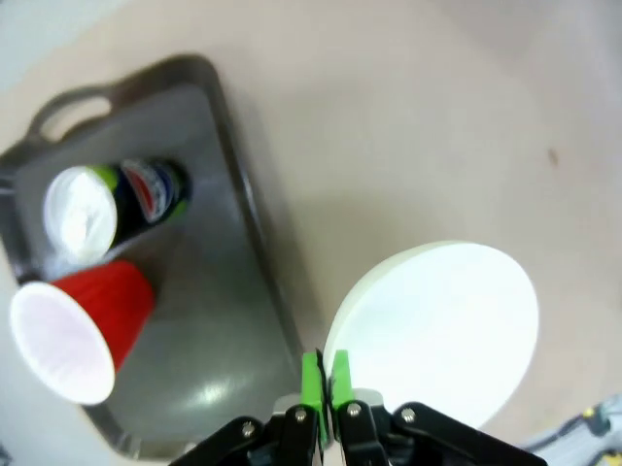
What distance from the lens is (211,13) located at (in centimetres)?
22.1

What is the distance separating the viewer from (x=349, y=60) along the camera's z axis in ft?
0.791

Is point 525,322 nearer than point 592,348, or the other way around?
point 525,322

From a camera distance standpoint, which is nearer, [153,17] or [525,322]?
[525,322]

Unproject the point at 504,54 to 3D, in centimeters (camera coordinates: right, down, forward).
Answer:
(17.6, -16.3, 24.3)

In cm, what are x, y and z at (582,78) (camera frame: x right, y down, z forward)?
(28.0, -16.3, 24.5)

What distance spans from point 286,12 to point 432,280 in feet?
0.708

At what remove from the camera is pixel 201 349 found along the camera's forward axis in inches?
12.04

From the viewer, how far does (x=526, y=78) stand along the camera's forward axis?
0.250 meters

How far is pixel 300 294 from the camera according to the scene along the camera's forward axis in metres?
0.298

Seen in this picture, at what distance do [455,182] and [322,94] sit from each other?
0.433 ft

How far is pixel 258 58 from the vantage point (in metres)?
0.237

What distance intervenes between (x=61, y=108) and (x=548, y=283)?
0.505 m

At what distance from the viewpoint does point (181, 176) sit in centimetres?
26.0

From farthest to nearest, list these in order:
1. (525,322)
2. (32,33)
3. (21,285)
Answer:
(21,285), (32,33), (525,322)

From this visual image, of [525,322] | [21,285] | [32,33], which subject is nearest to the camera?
[525,322]

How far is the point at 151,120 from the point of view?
24.7 centimetres

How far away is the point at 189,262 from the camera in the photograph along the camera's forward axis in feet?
0.926

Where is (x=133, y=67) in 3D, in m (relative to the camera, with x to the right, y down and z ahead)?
(-0.133, -0.136, 0.232)

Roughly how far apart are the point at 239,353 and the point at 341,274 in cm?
12.0

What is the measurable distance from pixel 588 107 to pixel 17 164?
570 mm

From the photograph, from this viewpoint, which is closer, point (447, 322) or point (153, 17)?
point (447, 322)

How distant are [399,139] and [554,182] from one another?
0.569 ft
